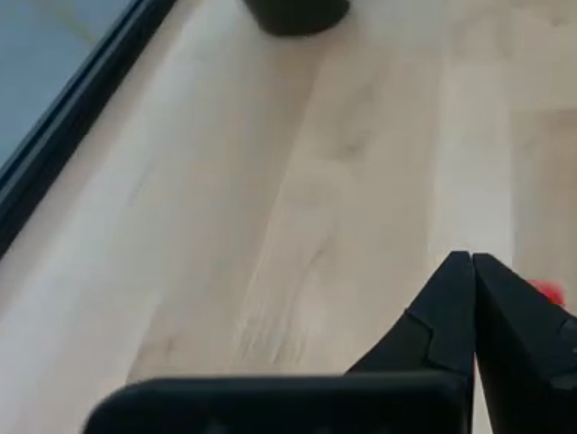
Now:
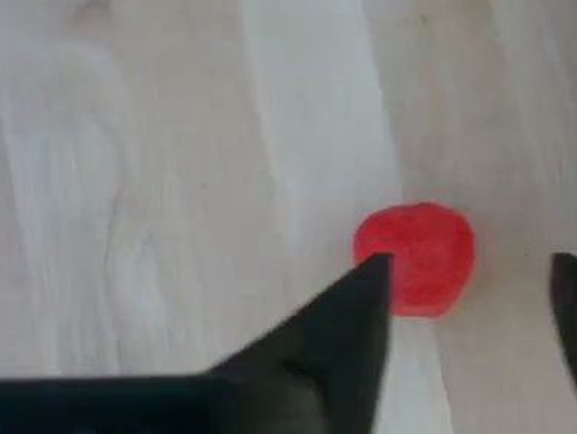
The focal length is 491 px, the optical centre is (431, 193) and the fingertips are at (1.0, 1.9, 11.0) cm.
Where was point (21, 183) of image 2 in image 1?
[271, 229]
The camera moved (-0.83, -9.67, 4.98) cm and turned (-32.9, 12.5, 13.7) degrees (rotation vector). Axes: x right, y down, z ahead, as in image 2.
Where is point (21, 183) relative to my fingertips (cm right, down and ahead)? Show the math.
In image 1: (271, 229)
Lens distortion: small
Without the rotation = (271, 229) rotated by (32.9, -12.5, -13.7) degrees = (90, -22)
Shift in y = -22 - 183 = -205 px
Pixels from centre = -22 - 193 = -215 px
Depth = (focal length · move down - pixels from centre · move ahead) / shift = (491 · (-9.67) - (-215) · 4.98) / (-205) = (-4747.97 - (-1070.7)) / (-205) = -3677.27 / (-205) = 17.9 cm
Right of the camera ≈ -15.2 cm
Down from the camera ≈ -0.3 cm
From the fingertips = (right, down, depth) - fingertips = (-15.2, -0.3, 17.9) - (1.0, 1.9, 11.0) = (-16.2, -2.2, 6.9) cm
Between the fingers? no
